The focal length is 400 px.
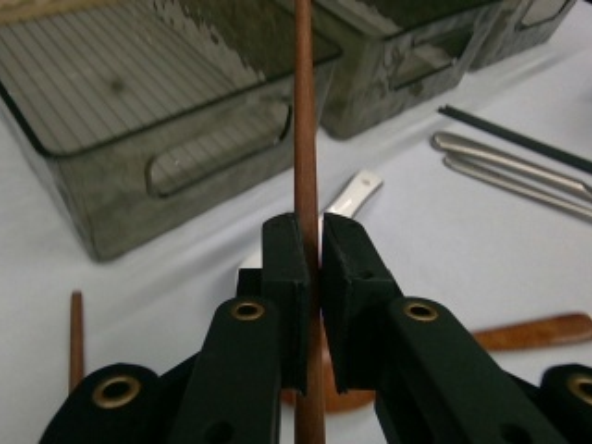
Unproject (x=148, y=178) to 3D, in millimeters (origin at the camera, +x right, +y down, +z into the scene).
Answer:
(-65, -19, 173)

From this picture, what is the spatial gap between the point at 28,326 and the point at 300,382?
0.158 metres

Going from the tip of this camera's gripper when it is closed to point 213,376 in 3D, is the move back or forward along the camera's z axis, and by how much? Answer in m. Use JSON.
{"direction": "back", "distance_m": 0.060}

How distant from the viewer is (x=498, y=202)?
27.7 centimetres

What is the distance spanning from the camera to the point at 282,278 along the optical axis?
7.5cm

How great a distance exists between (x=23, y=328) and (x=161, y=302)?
0.202 feet

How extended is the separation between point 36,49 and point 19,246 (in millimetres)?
180

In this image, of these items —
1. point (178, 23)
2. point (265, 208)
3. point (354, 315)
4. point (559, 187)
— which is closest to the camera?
point (354, 315)

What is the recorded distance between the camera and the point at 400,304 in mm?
73

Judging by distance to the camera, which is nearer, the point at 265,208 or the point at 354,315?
the point at 354,315

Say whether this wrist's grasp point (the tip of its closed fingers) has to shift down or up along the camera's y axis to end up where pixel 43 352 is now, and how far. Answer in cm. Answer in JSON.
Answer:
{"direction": "down", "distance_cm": 5.0}

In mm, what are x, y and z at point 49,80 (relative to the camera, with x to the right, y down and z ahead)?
(-174, -100, 271)

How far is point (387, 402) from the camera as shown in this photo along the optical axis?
0.072 m

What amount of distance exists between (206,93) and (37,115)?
4.41 inches

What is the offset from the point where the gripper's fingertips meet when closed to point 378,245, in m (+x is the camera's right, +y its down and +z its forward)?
(0.045, 0.006, 0.124)

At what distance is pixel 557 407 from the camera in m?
0.056

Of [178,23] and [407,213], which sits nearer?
[407,213]

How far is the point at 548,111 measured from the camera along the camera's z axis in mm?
356

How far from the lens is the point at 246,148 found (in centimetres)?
22.5

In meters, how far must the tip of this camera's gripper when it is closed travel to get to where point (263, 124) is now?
0.111

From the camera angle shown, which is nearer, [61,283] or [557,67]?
[61,283]

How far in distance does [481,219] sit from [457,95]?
13.4cm

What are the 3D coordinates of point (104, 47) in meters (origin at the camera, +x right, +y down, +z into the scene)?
(-0.150, -0.137, 0.304)

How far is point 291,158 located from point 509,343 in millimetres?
156

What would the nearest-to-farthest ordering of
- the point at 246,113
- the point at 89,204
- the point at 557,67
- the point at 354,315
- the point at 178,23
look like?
the point at 354,315
the point at 89,204
the point at 246,113
the point at 178,23
the point at 557,67

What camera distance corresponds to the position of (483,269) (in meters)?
0.242

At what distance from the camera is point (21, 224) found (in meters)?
0.204
